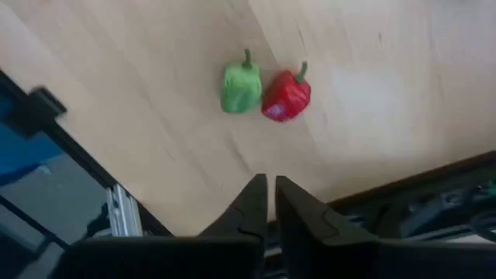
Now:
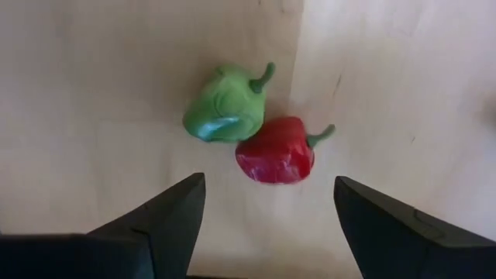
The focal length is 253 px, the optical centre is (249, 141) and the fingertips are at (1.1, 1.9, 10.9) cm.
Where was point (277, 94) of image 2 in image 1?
[266, 62]
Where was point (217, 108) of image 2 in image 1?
[232, 91]
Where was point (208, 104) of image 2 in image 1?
[226, 91]
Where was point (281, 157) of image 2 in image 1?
[286, 98]
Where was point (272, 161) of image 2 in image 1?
[283, 103]
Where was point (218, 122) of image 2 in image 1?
[237, 99]
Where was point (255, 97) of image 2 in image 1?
[249, 72]
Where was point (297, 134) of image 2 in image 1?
[287, 79]
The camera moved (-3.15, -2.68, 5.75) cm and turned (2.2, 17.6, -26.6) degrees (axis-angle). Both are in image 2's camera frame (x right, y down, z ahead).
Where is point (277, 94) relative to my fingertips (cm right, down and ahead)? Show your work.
Same point in image 1: (266, 62)
Lens distortion: small
Corrected for the turn = (266, 62) rotated by (-2.2, -17.6, 26.6) degrees = (222, 70)
Disparity in x = 222 - 277 = -55 px
Pixels from centre = 222 - 249 = -27 px
Depth = (focal length × move right - pixels from centre × move ahead) / disparity = (253 × (-3.15) - (-27) × 5.75) / (-55) = (-796.95 - (-155.25)) / (-55) = -641.7 / (-55) = 11.7 cm
Right of the camera = (x - centre x) × depth / focal length = (277 - 249) × 11.7 / 253 = 1.3 cm
Down from the camera = (y - centre y) × depth / focal length = (94 - 141) × 11.7 / 253 = -2.2 cm
From the fingertips = (right, down, depth) - fingertips = (1.3, -2.2, 11.7) - (1.1, 1.9, 10.9) = (0.2, -4.1, 0.8) cm
Between the fingers? no
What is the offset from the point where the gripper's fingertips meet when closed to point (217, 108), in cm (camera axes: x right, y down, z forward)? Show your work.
Same point in image 1: (232, 91)
Lens distortion: small
Corrected for the turn = (232, 91) rotated by (-2.2, -17.6, 26.6) degrees = (177, 77)
Disparity in x = 177 - 217 = -40 px
Pixels from centre = 177 - 249 = -72 px
Depth = (focal length × move right - pixels from centre × move ahead) / disparity = (253 × (-3.15) - (-72) × 5.75) / (-40) = (-796.95 - (-414)) / (-40) = -382.95 / (-40) = 9.6 cm
Right of the camera = (x - centre x) × depth / focal length = (217 - 249) × 9.6 / 253 = -1.2 cm
Down from the camera = (y - centre y) × depth / focal length = (108 - 141) × 9.6 / 253 = -1.3 cm
From the fingertips = (right, down, depth) - fingertips = (-1.2, -1.3, 9.6) - (1.1, 1.9, 10.9) = (-2.3, -3.2, -1.3) cm
Between the fingers? no
